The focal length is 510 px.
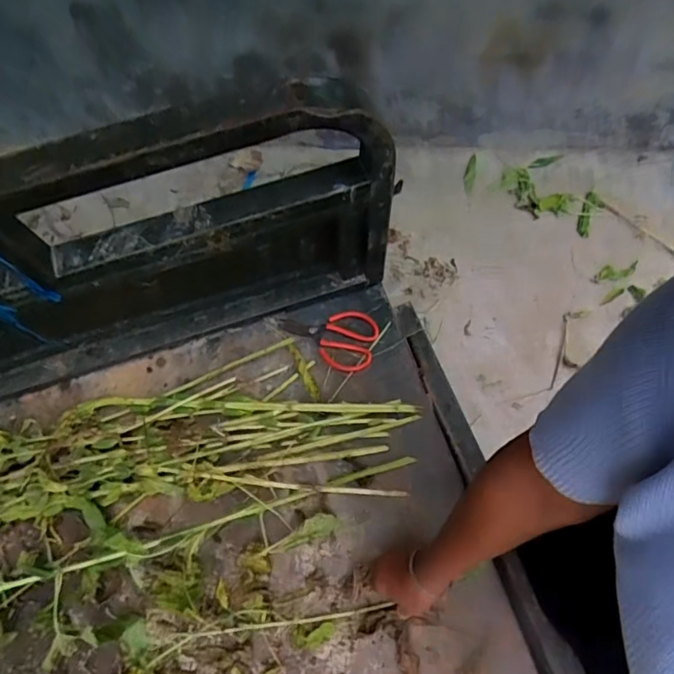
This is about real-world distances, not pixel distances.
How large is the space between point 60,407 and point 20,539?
193 millimetres

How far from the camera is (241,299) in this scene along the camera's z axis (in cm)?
79.5

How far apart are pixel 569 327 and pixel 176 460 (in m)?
1.121

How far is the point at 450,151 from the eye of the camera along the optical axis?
1.625m

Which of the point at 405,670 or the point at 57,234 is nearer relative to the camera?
the point at 405,670

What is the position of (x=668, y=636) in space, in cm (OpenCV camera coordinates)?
(17.6, 15.9, 27.0)

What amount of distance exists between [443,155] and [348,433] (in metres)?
1.210

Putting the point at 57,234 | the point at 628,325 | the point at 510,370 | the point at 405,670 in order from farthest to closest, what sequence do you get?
the point at 57,234 → the point at 510,370 → the point at 405,670 → the point at 628,325

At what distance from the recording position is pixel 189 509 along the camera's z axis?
0.743 m

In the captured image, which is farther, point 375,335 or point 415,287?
point 415,287

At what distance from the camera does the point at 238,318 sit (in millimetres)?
803

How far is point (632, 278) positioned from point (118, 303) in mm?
1366

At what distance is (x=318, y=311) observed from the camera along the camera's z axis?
32.47 inches

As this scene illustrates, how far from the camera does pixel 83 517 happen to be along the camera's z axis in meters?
0.714

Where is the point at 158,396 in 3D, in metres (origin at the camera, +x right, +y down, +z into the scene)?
(-0.268, 0.090, 0.765)

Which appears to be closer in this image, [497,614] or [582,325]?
[497,614]

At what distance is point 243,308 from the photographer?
80.0 cm

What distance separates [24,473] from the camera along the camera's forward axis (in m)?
0.696

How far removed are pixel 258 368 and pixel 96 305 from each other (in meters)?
0.248

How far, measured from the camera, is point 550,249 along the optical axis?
1489 mm

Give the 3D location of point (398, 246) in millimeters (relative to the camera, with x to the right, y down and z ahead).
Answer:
(180, -264, 1483)

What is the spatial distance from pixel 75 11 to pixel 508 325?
53.00 inches

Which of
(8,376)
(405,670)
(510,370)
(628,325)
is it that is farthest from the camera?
(510,370)
